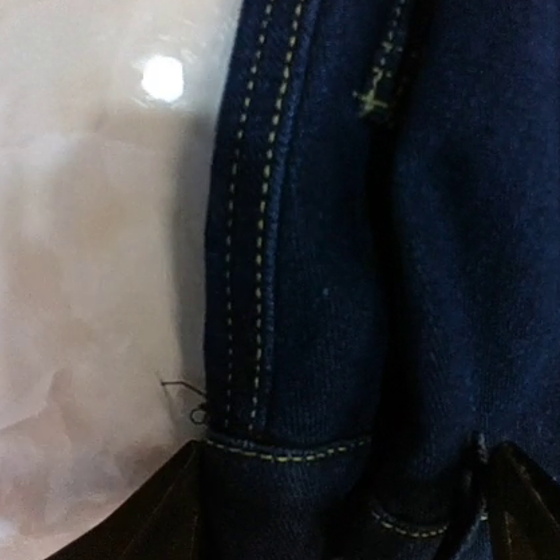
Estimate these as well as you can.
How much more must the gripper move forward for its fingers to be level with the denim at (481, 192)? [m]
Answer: That'd be 0.029 metres.
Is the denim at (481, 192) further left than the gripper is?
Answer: no
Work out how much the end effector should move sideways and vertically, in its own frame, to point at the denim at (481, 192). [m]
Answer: Shift 0.028 metres right and 0.054 metres up.
